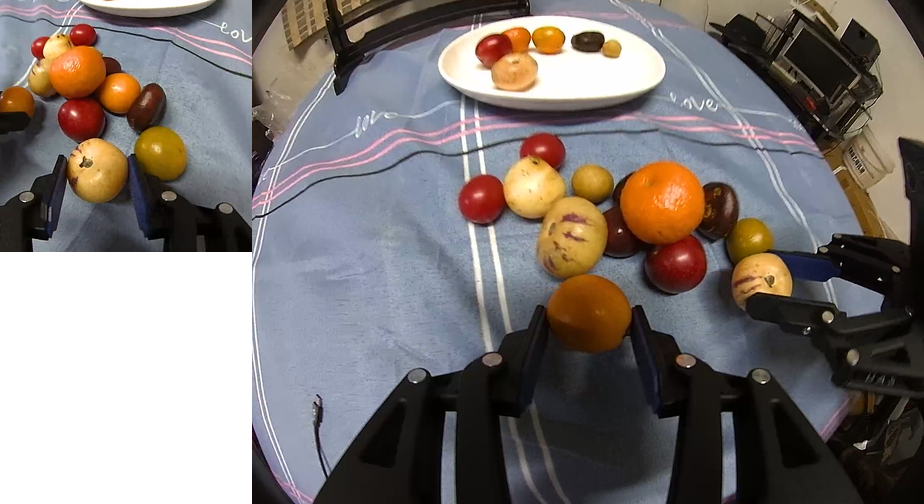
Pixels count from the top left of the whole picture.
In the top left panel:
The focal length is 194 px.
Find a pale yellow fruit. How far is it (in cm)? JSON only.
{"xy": [97, 170], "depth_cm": 10.5}
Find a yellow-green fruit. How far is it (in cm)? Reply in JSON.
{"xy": [160, 152], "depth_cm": 12.0}
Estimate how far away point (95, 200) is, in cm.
10.5
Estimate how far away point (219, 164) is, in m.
0.129
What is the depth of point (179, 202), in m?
0.071
